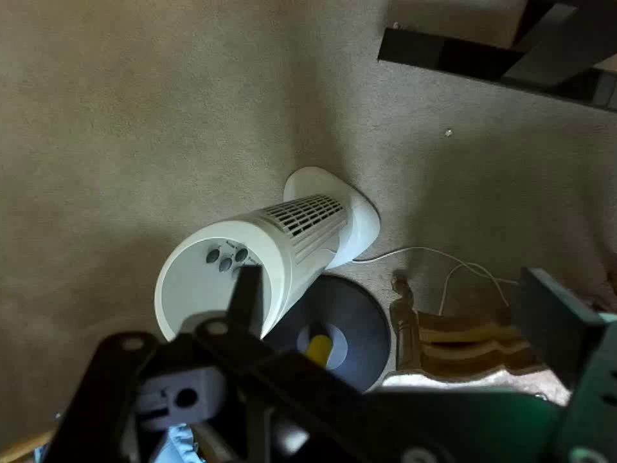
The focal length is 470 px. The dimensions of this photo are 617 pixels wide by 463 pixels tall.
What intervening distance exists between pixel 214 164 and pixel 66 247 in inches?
21.61

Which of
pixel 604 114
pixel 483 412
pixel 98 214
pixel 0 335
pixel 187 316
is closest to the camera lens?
pixel 483 412

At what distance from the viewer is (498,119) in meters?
1.137

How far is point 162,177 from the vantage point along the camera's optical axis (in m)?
1.335

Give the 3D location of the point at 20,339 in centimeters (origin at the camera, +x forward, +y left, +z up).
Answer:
(151.3, 93.6, -35.0)

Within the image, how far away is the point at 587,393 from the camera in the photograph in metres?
0.088

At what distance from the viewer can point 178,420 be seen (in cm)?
11.5

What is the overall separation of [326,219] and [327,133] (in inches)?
17.24

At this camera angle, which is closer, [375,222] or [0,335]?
[375,222]

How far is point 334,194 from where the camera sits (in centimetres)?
122.3

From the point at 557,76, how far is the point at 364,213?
20.10 inches

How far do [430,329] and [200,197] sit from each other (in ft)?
2.491

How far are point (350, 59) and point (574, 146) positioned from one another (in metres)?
0.569

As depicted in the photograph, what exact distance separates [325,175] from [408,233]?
261mm

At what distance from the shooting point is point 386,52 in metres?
1.135

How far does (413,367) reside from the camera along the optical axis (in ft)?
2.363

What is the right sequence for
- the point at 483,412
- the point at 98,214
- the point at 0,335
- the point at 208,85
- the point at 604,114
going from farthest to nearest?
the point at 0,335 → the point at 98,214 → the point at 208,85 → the point at 604,114 → the point at 483,412

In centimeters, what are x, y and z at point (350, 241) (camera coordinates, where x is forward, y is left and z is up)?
(121.2, -10.7, -2.6)

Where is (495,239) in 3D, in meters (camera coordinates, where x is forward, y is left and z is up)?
(1.178, -0.462, -0.020)

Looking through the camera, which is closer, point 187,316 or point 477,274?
point 187,316

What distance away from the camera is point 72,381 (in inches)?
59.11

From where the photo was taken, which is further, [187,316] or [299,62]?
[299,62]

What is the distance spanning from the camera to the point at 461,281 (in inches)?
47.57
